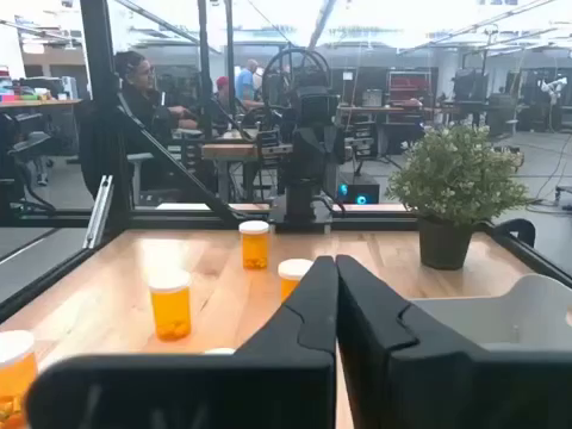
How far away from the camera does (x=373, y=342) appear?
0.068 meters

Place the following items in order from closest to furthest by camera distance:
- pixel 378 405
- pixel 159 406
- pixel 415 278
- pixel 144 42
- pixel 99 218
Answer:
pixel 159 406 < pixel 378 405 < pixel 415 278 < pixel 99 218 < pixel 144 42

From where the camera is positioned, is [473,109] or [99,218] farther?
[473,109]

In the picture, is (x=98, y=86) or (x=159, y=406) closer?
(x=159, y=406)

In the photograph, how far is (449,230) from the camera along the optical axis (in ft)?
1.811

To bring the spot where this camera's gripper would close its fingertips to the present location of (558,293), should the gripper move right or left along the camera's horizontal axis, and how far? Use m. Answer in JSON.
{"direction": "right", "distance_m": 0.254}

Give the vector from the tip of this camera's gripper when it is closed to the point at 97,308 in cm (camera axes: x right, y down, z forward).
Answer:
(-25.1, 9.9, 37.9)

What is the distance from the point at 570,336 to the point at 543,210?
4798mm

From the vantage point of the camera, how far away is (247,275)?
1.877 feet

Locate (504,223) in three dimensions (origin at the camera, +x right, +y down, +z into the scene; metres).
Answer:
(0.403, 0.016, 0.693)

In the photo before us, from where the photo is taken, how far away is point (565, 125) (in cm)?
431.4

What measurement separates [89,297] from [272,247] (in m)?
0.293

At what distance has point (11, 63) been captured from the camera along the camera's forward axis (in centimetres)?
395.4

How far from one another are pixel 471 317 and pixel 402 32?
14.576ft

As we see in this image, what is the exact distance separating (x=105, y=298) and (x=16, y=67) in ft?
15.145

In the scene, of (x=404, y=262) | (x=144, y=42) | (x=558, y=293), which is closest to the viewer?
(x=558, y=293)

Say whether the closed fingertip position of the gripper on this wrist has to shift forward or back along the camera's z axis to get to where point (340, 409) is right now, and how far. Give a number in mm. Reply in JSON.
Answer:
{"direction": "forward", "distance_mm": 215}

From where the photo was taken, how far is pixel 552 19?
13.566 ft

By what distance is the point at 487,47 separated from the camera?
166.91 inches

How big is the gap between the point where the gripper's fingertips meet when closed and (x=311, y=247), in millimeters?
572

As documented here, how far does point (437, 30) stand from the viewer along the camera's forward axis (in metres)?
4.178

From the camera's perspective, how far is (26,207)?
31.93 inches

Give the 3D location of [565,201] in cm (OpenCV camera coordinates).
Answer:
(317.4, -14.2, 423.9)

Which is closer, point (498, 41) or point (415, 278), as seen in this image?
point (415, 278)

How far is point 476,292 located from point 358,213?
327 millimetres

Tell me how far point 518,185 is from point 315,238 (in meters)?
0.345

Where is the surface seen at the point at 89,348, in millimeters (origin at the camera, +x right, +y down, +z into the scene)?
(-206, 141, 408)
